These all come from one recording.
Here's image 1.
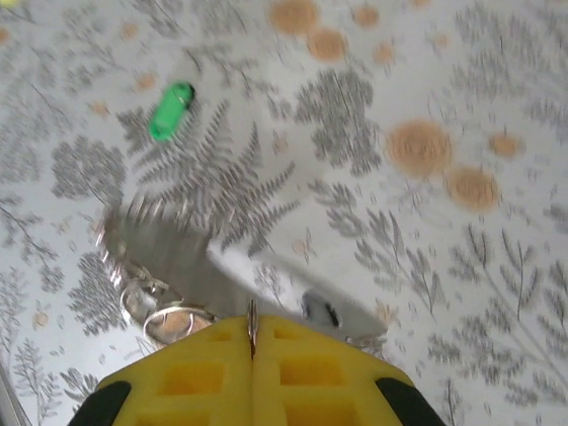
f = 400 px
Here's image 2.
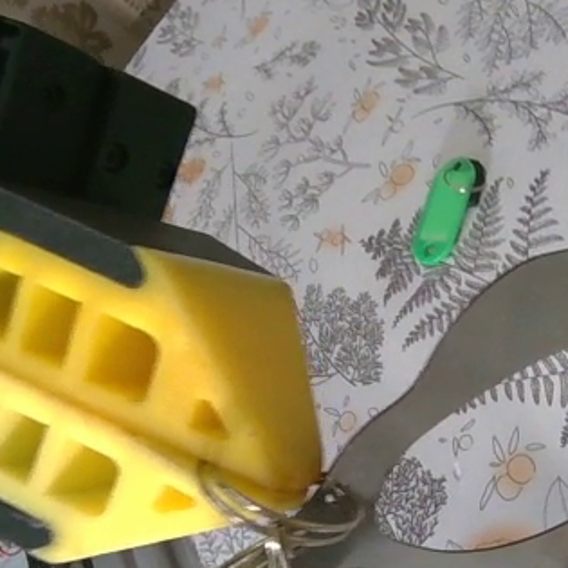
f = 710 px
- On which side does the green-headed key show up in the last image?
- Right.
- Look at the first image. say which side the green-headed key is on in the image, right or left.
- Left.
